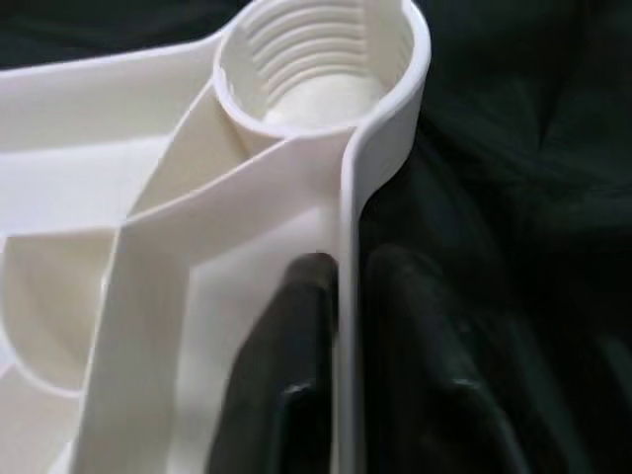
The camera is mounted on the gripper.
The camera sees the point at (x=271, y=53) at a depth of 12.7 cm.
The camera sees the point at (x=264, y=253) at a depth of 11.9 cm.
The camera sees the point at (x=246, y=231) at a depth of 11.9 cm.
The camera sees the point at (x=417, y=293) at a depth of 6.8 cm.
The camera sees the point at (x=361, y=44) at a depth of 12.7 cm.
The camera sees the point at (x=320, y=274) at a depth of 7.7 cm.
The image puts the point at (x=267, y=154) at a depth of 10.2 cm.
